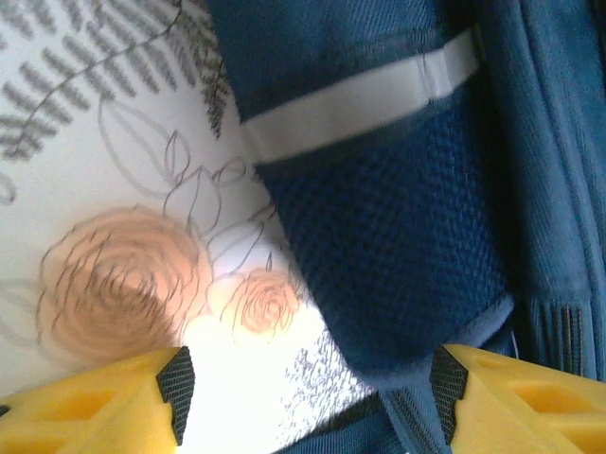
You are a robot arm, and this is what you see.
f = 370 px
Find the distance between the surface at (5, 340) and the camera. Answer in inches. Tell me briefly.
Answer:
About 3.0 in.
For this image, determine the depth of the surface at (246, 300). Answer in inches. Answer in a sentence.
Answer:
It's 4.4 in away.
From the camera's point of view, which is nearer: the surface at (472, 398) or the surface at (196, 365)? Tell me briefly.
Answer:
The surface at (472, 398).
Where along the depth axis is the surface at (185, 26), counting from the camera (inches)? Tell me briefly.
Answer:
Looks like 3.6 in.
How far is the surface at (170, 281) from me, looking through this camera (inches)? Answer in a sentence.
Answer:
The camera is 3.8 in from the surface at (170, 281).
